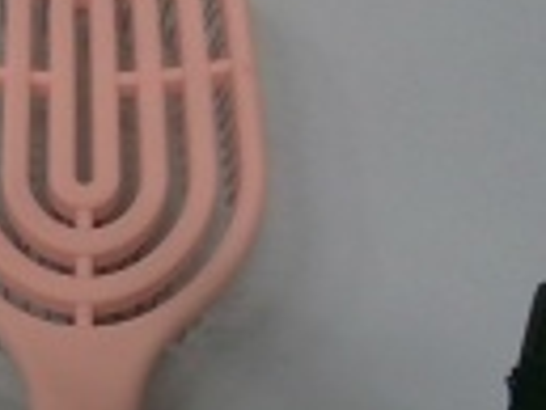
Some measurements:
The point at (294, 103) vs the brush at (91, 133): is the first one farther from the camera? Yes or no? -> Yes.
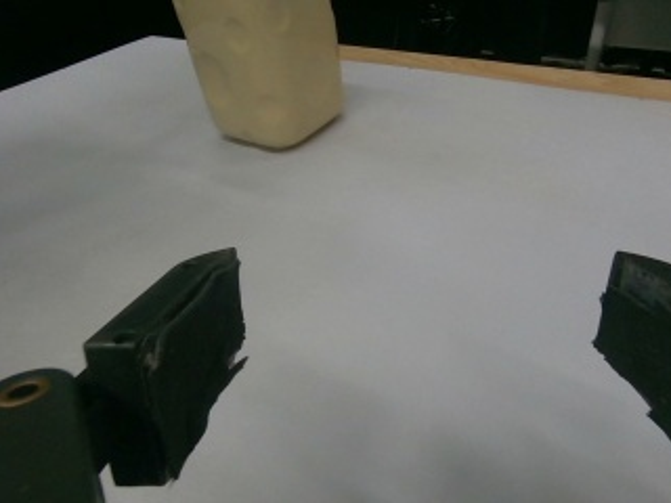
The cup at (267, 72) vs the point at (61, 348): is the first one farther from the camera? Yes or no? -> Yes.
